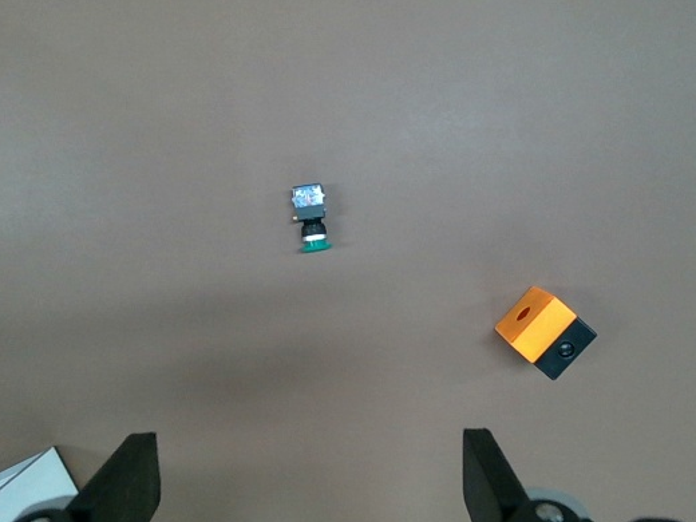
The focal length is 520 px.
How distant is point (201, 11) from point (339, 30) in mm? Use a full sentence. The distance separating point (339, 30) and point (201, 11) is roughly 166 mm.
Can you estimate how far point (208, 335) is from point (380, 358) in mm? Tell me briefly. Straight-line distance, point (380, 358) to point (208, 335): 221 mm.
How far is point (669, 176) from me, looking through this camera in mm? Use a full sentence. From the viewpoint of this photo, point (669, 176) is 617 mm away.
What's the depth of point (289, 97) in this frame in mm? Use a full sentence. From the viewpoint of this photo, point (289, 97) is 617 mm away.
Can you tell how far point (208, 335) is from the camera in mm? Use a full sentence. Point (208, 335) has a depth from the camera of 659 mm.
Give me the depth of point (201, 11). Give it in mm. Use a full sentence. Point (201, 11) appears at a camera distance of 605 mm.
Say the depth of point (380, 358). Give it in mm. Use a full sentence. The distance between the lens and point (380, 358) is 658 mm.
